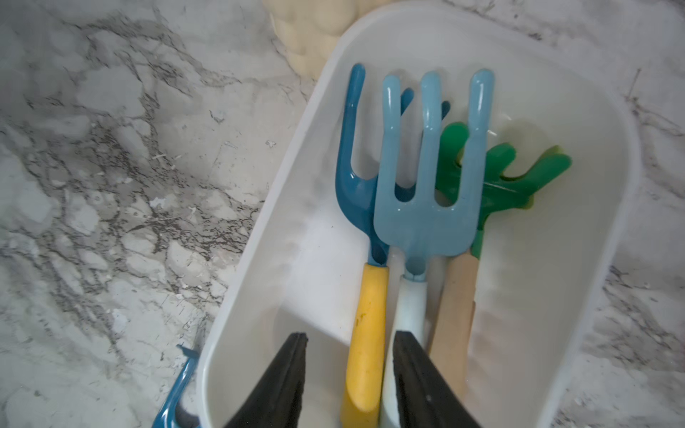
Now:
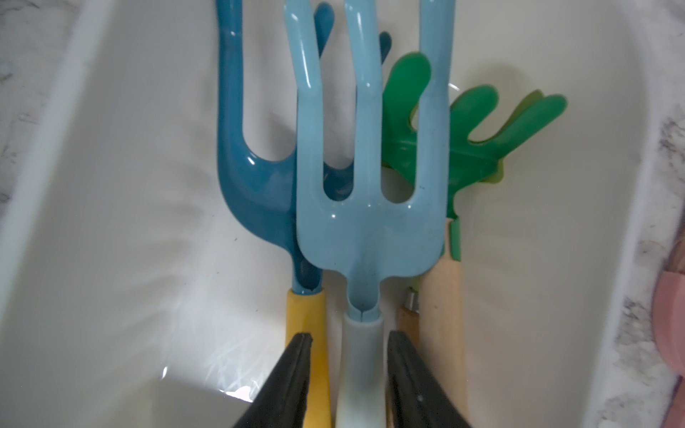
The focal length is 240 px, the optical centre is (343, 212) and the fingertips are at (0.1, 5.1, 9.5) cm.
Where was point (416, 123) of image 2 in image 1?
[462, 159]
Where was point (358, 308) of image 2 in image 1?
[411, 272]
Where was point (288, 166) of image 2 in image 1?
[373, 182]
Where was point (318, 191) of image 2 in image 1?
[390, 193]
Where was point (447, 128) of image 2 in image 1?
[483, 163]
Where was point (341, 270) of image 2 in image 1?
[402, 247]
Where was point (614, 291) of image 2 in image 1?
[593, 289]
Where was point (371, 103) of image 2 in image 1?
[432, 139]
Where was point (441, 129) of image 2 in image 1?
[479, 160]
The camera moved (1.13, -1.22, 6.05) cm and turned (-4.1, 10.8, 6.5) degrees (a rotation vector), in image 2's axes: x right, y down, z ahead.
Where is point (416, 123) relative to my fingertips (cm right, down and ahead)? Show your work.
Match in image 1: (462, 159)
Lens distortion: small, but non-square pixels can throw off triangulation
Depth by eye ~ 10.3 cm
Right of the camera ~ 3.1 cm
Down from the camera ~ -3.6 cm
From the fingertips = (right, down, depth) - fingertips = (3.1, -3.6, 10.3) - (0.1, 5.1, 9.5) = (3.0, -8.7, 0.8) cm
Is that point where the fingertips would close? no
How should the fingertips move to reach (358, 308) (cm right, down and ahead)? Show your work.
Match in image 1: (411, 272)
Lens distortion: small
Corrected for the turn = (411, 272) rotated by (4.1, -10.8, -6.5) degrees = (369, 247)
Parallax in y = 247 - 308 = -61 px
Pixels from centre = 247 - 212 = 35 px
Depth = (focal length * move down - pixels from centre * move ahead) / parallax = (240 * (-1.22) - 35 * 6.05) / (-61) = (-292.8 - 211.75) / (-61) = -504.55 / (-61) = 8.3 cm
Right of the camera ~ 0.5 cm
Down from the camera ~ 3.1 cm
From the fingertips = (right, down, depth) - fingertips = (0.5, 3.1, 8.3) - (0.1, 5.1, 9.5) = (0.4, -2.0, -1.2) cm
Is that point where the fingertips would close? no
